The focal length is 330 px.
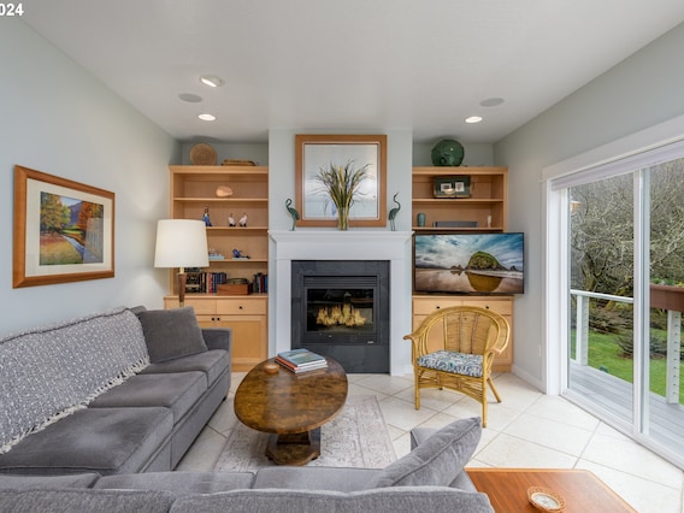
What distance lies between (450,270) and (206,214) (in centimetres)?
281

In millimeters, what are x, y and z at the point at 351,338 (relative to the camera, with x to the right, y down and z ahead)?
(103, 877, 3538)

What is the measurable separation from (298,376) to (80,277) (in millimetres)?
1715

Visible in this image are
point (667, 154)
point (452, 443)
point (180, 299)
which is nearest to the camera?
point (452, 443)

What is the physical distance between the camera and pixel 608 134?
91.7 inches

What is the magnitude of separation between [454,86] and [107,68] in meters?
2.57

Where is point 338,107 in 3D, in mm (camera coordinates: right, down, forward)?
(-21, -1355, 3036)

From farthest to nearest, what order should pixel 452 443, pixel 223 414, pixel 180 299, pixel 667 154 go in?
pixel 180 299 > pixel 223 414 > pixel 667 154 > pixel 452 443

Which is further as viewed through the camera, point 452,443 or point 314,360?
point 314,360

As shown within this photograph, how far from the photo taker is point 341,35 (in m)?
2.03

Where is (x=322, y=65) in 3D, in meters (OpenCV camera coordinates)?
(-0.14, -1.35, 2.35)

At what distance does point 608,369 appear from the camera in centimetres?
273

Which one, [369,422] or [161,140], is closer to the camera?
[369,422]

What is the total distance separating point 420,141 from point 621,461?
3370 mm

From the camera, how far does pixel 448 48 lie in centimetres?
212

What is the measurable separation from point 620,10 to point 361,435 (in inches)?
118

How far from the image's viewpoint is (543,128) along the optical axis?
3.05m

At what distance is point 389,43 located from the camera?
2.09 meters

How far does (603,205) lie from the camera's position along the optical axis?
2.59m

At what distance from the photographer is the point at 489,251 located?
3439mm

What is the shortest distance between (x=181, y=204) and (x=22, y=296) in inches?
83.5

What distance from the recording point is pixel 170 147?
3.82 m

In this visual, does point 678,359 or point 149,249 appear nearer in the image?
point 678,359
